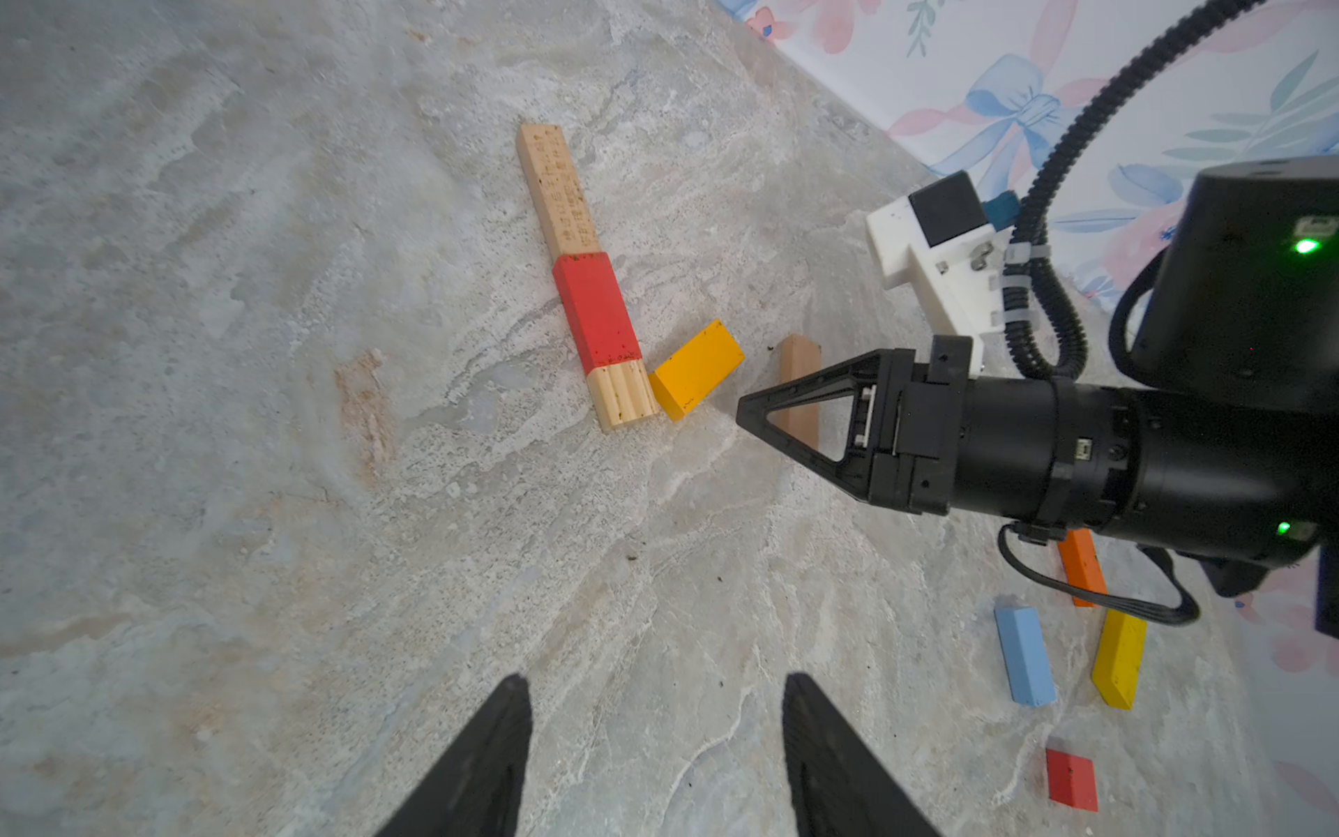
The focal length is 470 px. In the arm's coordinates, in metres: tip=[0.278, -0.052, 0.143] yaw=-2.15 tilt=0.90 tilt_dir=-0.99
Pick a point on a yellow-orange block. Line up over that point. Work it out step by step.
Yellow-orange block: at (694, 370)
Where the gripper would land: (528, 641)
Offset right in the picture ≈ 0.078 m
Offset up in the picture ≈ 0.131 m
Picture right, in the arm's axes = (cos(yaw), sin(yaw)) = (cos(-2.15), sin(-2.15)) = (-0.547, -0.837)
Picture up, in the arm's axes = (-sin(yaw), cos(yaw)) = (0.837, -0.547)
Move = offset right × picture right + offset up × picture up = 0.078 × (-0.547, -0.837) + 0.131 × (0.837, -0.547) = (0.067, -0.137) m
New position = tip + move = (0.278, -0.052) + (0.067, -0.137) = (0.345, -0.189) m
Length of the move = √(0.067² + (-0.137)²) = 0.153 m
Lined up before moving (within 0.02 m)? 0.153 ≥ 0.02, so no
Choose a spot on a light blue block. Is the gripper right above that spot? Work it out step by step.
Light blue block: at (1015, 620)
Where the gripper would land: (528, 641)
Offset right in the picture ≈ 0.352 m
Offset up in the picture ≈ -0.001 m
Picture right, in the arm's axes = (cos(yaw), sin(yaw)) = (cos(-2.15), sin(-2.15)) = (-0.547, -0.837)
Picture up, in the arm's axes = (-sin(yaw), cos(yaw)) = (0.837, -0.547)
Move = offset right × picture right + offset up × picture up = 0.352 × (-0.547, -0.837) + (-0.001) × (0.837, -0.547) = (-0.193, -0.294) m
New position = tip + move = (0.278, -0.052) + (-0.193, -0.294) = (0.085, -0.346) m
Length of the move = √((-0.193)² + (-0.294)²) = 0.352 m
Lined up (within 0.02 m)? 0.352 ≥ 0.02, so no
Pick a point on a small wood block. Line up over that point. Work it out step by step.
Small wood block: at (541, 146)
Where the gripper would land: (528, 641)
Offset right in the picture ≈ -0.018 m, ignoring height (the point only appears right of the landing spot because of the viewpoint)
Offset up in the picture ≈ 0.237 m
Picture right, in the arm's axes = (cos(yaw), sin(yaw)) = (cos(-2.15), sin(-2.15)) = (-0.547, -0.837)
Picture up, in the arm's axes = (-sin(yaw), cos(yaw)) = (0.837, -0.547)
Move = offset right × picture right + offset up × picture up = -0.018 × (-0.547, -0.837) + 0.237 × (0.837, -0.547) = (0.208, -0.115) m
New position = tip + move = (0.278, -0.052) + (0.208, -0.115) = (0.486, -0.167) m
Length of the move = √(0.208² + (-0.115)²) = 0.238 m
Lined up before moving (within 0.02 m)? 0.238 ≥ 0.02, so no
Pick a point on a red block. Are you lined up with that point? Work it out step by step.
Red block: at (583, 274)
Where the gripper would land: (528, 641)
Offset right in the picture ≈ 0.010 m
Offset up in the picture ≈ 0.169 m
Picture right, in the arm's axes = (cos(yaw), sin(yaw)) = (cos(-2.15), sin(-2.15)) = (-0.547, -0.837)
Picture up, in the arm's axes = (-sin(yaw), cos(yaw)) = (0.837, -0.547)
Move = offset right × picture right + offset up × picture up = 0.010 × (-0.547, -0.837) + 0.169 × (0.837, -0.547) = (0.136, -0.101) m
New position = tip + move = (0.278, -0.052) + (0.136, -0.101) = (0.414, -0.153) m
Length of the move = √(0.136² + (-0.101)²) = 0.169 m
Lined up (within 0.02 m)? 0.169 ≥ 0.02, so no
